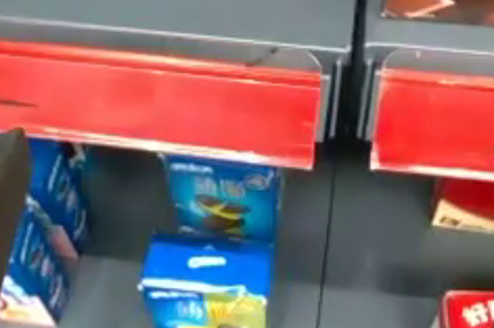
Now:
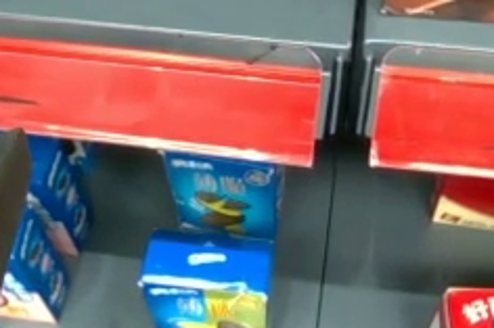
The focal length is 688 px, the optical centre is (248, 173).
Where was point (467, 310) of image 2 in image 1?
[467, 313]
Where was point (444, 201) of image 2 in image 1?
[444, 205]
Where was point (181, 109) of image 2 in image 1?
[181, 112]
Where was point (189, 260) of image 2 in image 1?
[189, 263]
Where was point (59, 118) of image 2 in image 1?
[58, 121]
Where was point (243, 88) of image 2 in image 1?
[244, 91]
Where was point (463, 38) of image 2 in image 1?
[463, 42]
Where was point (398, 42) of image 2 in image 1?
[398, 46]
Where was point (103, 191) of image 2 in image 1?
[102, 194]
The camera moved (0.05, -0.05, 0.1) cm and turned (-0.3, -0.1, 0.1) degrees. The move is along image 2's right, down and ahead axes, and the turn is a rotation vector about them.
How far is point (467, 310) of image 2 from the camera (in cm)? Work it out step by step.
In image 1: (467, 313)
Lens distortion: small
Corrected for the turn = (467, 313) rotated by (0.3, 0.1, -0.1) degrees = (468, 309)
Shift in x = 468 - 467 = 1 px, too small to triangulate
Estimated depth ≈ 51.8 cm
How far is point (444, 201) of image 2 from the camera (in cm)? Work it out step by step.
In image 1: (444, 205)
Lens distortion: small
Corrected for the turn = (444, 205) rotated by (0.3, 0.1, -0.1) degrees = (445, 201)
Shift in x = 445 - 444 = 1 px, too small to triangulate
Estimated depth ≈ 64.7 cm
